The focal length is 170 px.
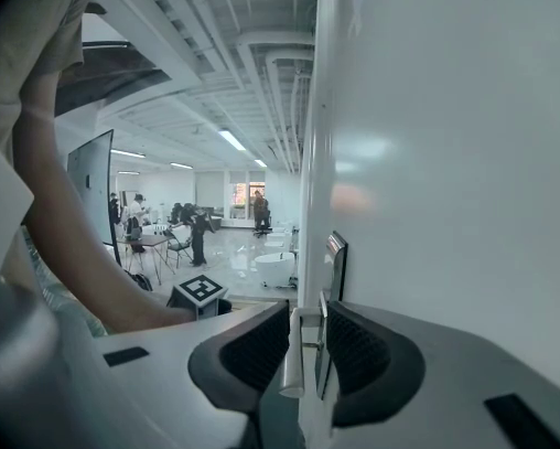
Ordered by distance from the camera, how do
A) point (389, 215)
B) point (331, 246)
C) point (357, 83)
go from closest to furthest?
1. point (389, 215)
2. point (357, 83)
3. point (331, 246)

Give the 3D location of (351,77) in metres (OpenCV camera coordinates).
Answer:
(0.079, -0.178, 0.148)

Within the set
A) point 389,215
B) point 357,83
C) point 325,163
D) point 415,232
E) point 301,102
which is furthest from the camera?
point 301,102

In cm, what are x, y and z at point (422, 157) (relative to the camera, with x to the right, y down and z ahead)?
(6.5, -3.2, 5.6)

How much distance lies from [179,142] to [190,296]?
4.137 metres

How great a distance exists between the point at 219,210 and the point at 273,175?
1724 mm

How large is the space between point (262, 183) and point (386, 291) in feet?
14.783

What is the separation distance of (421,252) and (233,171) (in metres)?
4.655

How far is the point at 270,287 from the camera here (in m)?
2.747

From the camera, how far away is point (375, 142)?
0.348ft

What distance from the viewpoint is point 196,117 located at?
2242 mm

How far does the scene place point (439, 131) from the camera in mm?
43

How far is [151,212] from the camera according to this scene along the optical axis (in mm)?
4256

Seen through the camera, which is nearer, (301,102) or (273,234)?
(301,102)

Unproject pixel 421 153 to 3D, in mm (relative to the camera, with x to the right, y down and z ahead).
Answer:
(65, -33, 57)

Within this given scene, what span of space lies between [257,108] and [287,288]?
287.7cm

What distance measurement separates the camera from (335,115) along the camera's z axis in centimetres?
23.7

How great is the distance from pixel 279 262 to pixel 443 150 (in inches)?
106.49

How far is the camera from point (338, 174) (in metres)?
0.221

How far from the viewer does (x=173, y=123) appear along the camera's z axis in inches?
97.82

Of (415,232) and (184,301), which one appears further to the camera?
(184,301)

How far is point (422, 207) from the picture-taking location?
0.193ft

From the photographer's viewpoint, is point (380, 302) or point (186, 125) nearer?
point (380, 302)
